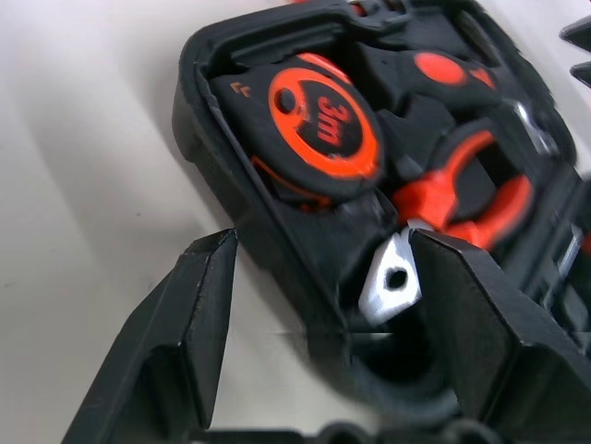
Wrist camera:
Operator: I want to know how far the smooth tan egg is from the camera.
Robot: I don't see a smooth tan egg.
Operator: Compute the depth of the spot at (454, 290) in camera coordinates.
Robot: About 7.8 centimeters.
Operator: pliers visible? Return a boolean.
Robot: true
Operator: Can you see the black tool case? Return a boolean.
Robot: true
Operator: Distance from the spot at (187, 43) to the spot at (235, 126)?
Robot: 2.9 centimeters or so.
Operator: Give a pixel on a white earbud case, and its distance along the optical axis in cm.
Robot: I can't answer that: there isn't a white earbud case in the photo.
